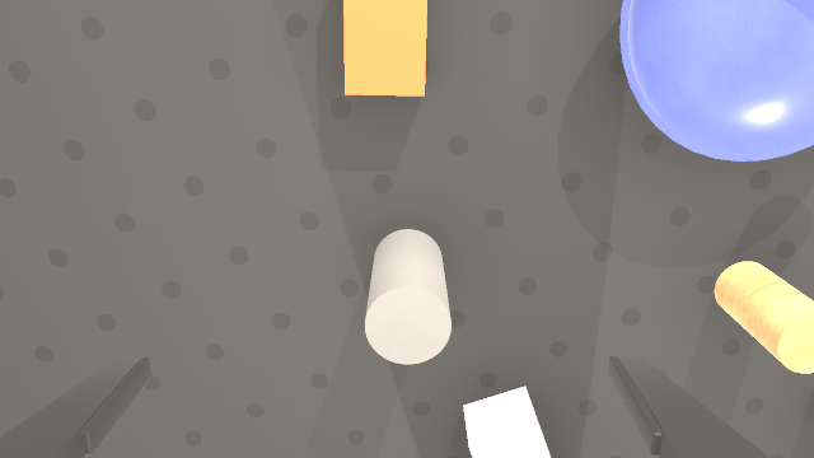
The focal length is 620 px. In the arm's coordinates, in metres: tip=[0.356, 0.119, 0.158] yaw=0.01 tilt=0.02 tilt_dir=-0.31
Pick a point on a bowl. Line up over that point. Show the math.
Bowl: pixel (724, 73)
Spot straight below the gripper: (392, 194)
Gap right in the image ≈ 0.140 m
Gap up in the image ≈ 0.051 m
Image right, in the arm's axes = (cos(yaw), sin(yaw)) = (cos(0.01), sin(0.01)) = (1.000, 0.010)
Image up, in the arm's axes = (-sin(yaw), cos(yaw)) = (-0.010, 1.000)
Move = gap right * image right + gap up * image up = 0.140 * (1.000, 0.010) + 0.051 * (-0.010, 1.000) = (0.139, 0.052) m
Target = tip + move = (0.356, 0.119) + (0.139, 0.052) = (0.495, 0.171) m
Distance to move = sqrt(0.139^2 + 0.052^2) = 0.148 m
Lined up before the move (within 0.02 m)? 0.148 >= 0.02, so no
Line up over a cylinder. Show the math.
Cylinder: pixel (407, 299)
Spot straight below the gripper: (392, 194)
Gap right in the image ≈ 0.006 m
Gap up in the image ≈ -0.022 m
Image right, in the arm's axes = (cos(yaw), sin(yaw)) = (cos(0.01), sin(0.01)) = (1.000, 0.010)
Image up, in the arm's axes = (-sin(yaw), cos(yaw)) = (-0.010, 1.000)
Move = gap right * image right + gap up * image up = 0.006 * (1.000, 0.010) + (-0.022) * (-0.010, 1.000) = (0.006, -0.022) m
Target = tip + move = (0.356, 0.119) + (0.006, -0.022) = (0.362, 0.097) m
Distance to move = sqrt(0.006^2 + (-0.022)^2) = 0.023 m
Lined up before the move (within 0.02 m)? 0.023 >= 0.02, so no
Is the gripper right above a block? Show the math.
Block: pixel (384, 47)
Spot straight below the gripper: (392, 194)
Gap right in the image ≈ -0.001 m
Gap up in the image ≈ 0.064 m
Image right, in the arm's axes = (cos(yaw), sin(yaw)) = (cos(0.01), sin(0.01)) = (1.000, 0.010)
Image up, in the arm's axes = (-sin(yaw), cos(yaw)) = (-0.010, 1.000)
Move = gap right * image right + gap up * image up = -0.001 * (1.000, 0.010) + 0.064 * (-0.010, 1.000) = (-0.002, 0.064) m
Target = tip + move = (0.356, 0.119) + (-0.002, 0.064) = (0.354, 0.183) m
Distance to move = sqrt((-0.002)^2 + 0.064^2) = 0.064 m
Lined up (within 0.02 m)? 0.064 >= 0.02, so no
